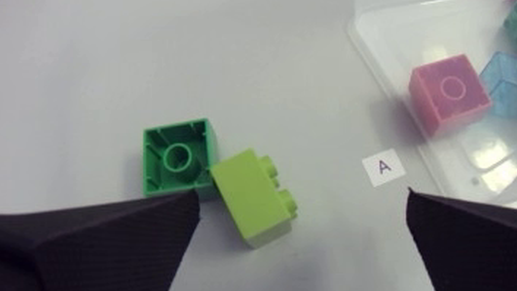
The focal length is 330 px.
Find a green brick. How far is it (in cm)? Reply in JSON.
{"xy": [262, 205], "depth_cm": 11.7}
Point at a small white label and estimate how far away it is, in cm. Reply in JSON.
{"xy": [381, 165], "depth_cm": 15.7}
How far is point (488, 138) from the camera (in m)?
0.162
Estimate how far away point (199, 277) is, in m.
0.130
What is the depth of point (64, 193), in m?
0.145
